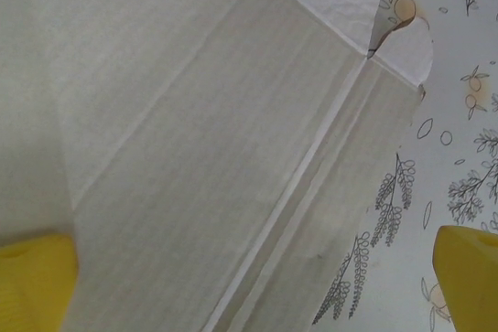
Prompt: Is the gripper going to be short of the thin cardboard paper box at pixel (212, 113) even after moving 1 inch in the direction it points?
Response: Yes.

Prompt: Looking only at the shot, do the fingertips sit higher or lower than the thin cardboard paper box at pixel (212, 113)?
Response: Lower.

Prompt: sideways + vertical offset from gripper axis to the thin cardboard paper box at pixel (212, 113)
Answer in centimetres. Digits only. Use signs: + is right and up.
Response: (-1.3, 2.1)

